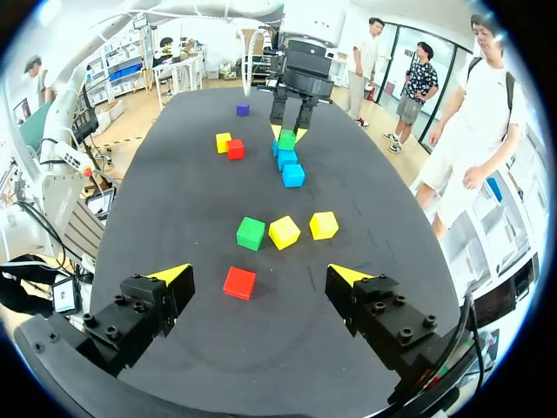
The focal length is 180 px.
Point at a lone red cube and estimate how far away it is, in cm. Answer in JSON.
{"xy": [239, 282], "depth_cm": 19.1}
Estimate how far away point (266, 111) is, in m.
0.524
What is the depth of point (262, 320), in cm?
19.0
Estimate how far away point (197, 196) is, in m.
0.299
